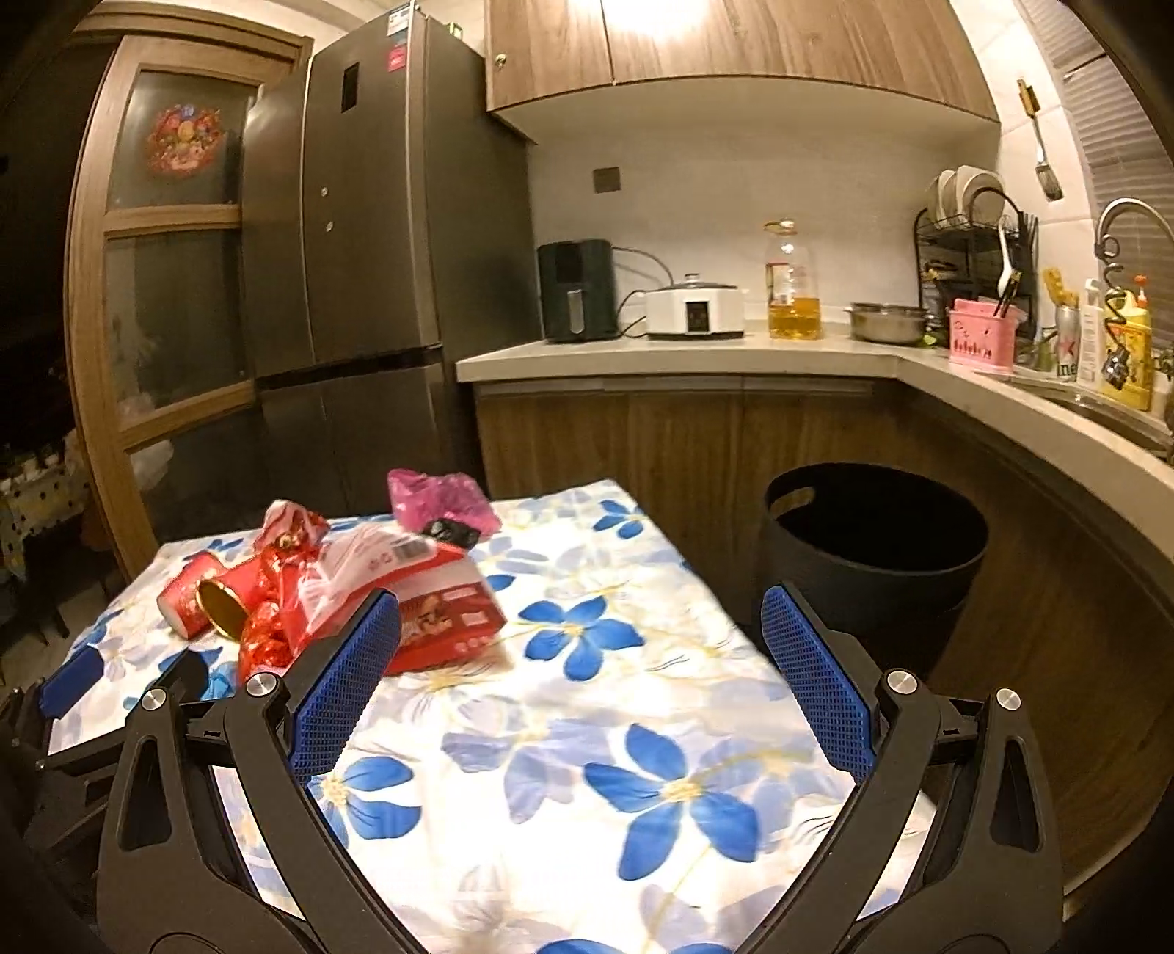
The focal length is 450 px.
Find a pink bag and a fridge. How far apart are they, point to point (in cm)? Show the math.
Pink bag: at (422, 498), depth ~ 45.8 cm
Fridge: at (389, 236), depth ~ 81.6 cm
Offset in the image plane ~ 59.0 cm
Depth offset = 81.6 - 45.8 = 35.8 cm
Distance = sqrt(offset in the image plane**2 + depth offset**2) = sqrt(59.0**2 + 35.8**2) = 69.0 cm
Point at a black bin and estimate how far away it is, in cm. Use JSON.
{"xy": [882, 548], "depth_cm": 42.5}
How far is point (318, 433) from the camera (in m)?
1.059
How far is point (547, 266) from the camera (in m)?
1.194
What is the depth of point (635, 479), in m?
1.000
